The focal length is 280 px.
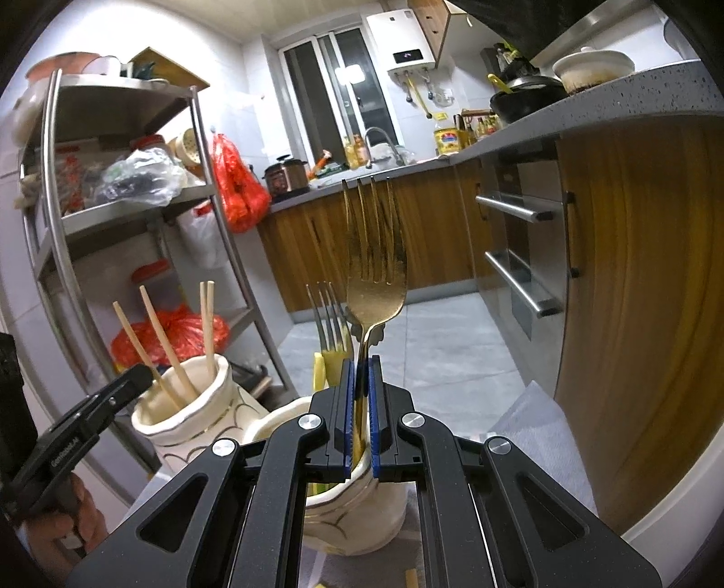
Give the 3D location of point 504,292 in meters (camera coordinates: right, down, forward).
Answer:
(0.530, -0.025, 0.952)

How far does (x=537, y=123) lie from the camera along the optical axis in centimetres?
32.4

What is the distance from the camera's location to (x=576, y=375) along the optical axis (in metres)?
0.420

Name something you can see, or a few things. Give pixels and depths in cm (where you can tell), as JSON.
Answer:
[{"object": "silver fork", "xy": [329, 317]}, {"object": "yellow utensil", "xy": [334, 362]}, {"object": "oven", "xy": [521, 253], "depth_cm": 68.0}, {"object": "gold fork", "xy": [376, 281], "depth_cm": 14.9}, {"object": "white paper towel", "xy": [543, 434], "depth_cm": 17.7}]

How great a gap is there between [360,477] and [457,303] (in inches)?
59.78

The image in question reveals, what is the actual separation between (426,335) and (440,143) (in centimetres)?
118.5

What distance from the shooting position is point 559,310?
1.578 feet

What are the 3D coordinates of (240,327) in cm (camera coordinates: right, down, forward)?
(-37.5, 8.8, 79.7)

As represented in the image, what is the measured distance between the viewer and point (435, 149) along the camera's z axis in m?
1.719

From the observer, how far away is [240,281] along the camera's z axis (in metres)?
0.852

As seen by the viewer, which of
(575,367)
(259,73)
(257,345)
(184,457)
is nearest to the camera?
(184,457)

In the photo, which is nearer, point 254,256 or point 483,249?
point 483,249

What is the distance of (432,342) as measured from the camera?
1260 mm

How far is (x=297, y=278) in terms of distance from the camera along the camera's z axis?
5.604 feet

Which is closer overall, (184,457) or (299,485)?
(299,485)

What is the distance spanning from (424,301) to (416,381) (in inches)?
27.33

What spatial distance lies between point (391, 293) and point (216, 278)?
1.267m

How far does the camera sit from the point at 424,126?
66.29 inches
